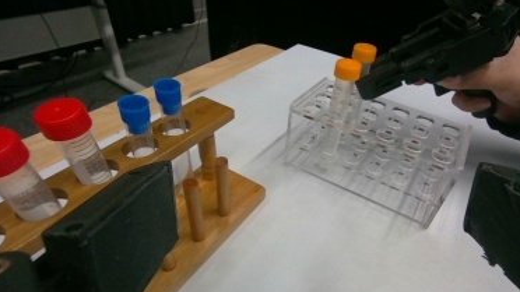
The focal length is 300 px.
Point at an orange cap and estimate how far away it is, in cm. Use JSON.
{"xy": [348, 67], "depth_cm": 24.1}
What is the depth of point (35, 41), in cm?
129.1
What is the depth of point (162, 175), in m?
0.079
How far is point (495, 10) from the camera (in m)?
0.247
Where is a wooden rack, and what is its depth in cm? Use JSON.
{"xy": [206, 115], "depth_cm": 23.3}
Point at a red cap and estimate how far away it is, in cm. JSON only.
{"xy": [62, 119], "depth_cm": 13.7}
